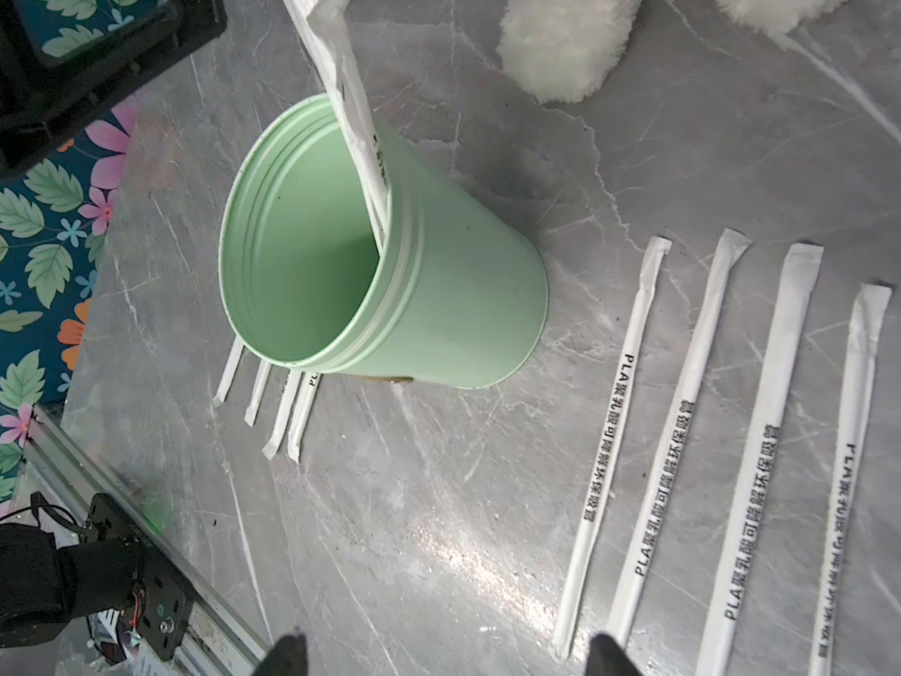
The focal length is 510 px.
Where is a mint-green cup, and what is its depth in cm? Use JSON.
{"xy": [433, 312], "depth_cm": 22.0}
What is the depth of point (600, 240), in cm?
29.9
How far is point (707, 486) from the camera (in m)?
0.258
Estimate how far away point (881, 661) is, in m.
0.218
